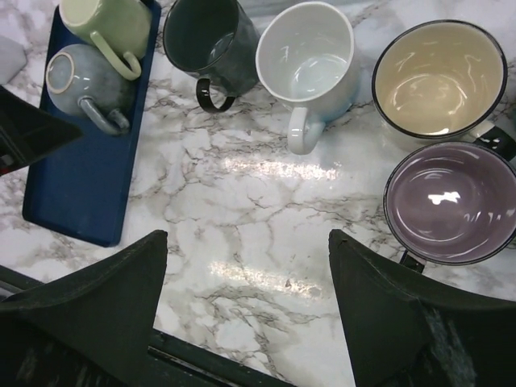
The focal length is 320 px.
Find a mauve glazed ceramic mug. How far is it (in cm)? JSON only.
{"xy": [450, 193], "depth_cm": 29.4}
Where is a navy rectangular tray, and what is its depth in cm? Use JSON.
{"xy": [77, 187], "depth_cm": 49.3}
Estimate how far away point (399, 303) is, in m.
0.073
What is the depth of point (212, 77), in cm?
32.7
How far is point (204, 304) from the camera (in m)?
0.397
